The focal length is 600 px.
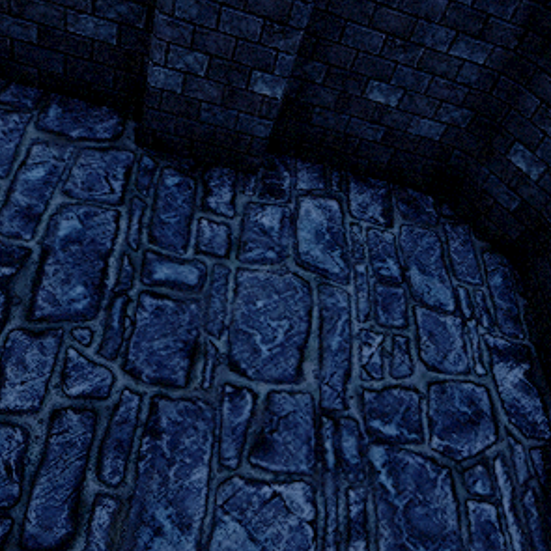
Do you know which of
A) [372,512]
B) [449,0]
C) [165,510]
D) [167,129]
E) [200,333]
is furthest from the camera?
[167,129]

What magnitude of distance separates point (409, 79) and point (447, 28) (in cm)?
47

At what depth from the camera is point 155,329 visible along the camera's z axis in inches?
155

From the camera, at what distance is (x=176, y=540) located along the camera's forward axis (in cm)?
312

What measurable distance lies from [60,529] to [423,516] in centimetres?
209

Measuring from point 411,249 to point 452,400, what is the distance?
1495 mm

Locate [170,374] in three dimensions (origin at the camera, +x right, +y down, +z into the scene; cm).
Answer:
(-64, 64, 376)

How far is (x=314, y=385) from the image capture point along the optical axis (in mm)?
3990

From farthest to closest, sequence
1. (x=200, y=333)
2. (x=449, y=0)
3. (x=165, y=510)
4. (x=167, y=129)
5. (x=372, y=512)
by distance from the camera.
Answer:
1. (x=167, y=129)
2. (x=449, y=0)
3. (x=200, y=333)
4. (x=372, y=512)
5. (x=165, y=510)

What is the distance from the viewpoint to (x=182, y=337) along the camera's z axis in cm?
396

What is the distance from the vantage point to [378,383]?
13.6 feet

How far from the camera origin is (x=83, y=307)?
3914 mm

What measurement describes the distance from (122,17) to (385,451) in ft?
11.9

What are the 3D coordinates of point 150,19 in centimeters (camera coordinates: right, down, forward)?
(-89, -185, 468)

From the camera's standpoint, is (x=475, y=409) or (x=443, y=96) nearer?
(x=475, y=409)

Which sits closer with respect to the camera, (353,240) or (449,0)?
(449,0)

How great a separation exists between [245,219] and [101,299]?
1.37 metres

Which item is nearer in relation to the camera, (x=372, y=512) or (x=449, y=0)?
(x=372, y=512)

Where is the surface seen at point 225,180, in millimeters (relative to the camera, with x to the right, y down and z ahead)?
(-391, -759, 5078)

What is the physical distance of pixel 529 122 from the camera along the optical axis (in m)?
4.88

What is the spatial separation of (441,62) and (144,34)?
7.52ft

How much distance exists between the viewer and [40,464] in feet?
10.5

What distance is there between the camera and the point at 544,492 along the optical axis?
391 centimetres
